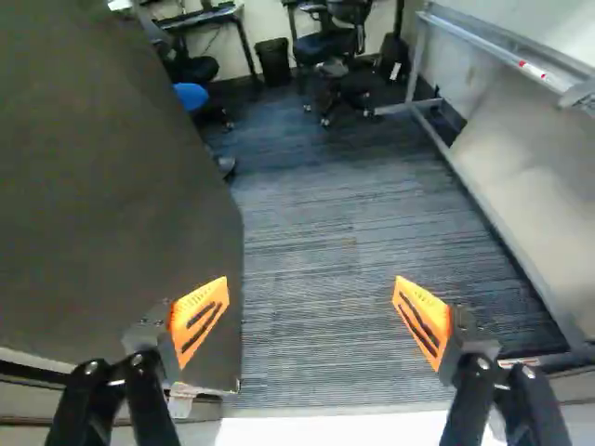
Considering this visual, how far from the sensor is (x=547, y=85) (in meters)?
0.640

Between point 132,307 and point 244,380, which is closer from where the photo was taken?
point 132,307

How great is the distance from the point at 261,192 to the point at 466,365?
1500mm

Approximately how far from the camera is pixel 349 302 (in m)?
0.996

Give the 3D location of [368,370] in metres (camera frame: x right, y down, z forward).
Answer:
(0.238, 0.524, 0.842)

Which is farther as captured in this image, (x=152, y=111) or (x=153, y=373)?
(x=152, y=111)

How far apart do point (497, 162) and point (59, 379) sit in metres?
1.648

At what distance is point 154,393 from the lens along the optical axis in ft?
0.295

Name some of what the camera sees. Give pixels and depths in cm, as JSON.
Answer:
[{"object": "door", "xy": [102, 196], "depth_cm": 40.6}, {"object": "small metal fitting", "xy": [182, 405], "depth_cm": 61.7}]

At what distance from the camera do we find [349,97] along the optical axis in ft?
6.862

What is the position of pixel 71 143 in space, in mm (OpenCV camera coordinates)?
(-390, -149, 359)

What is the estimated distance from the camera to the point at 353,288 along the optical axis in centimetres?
103.2

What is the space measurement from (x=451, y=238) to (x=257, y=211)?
1.094 metres

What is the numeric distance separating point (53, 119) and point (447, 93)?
223.6 cm

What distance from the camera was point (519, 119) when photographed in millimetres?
957

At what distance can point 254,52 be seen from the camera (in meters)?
2.598

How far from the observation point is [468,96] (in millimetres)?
1471
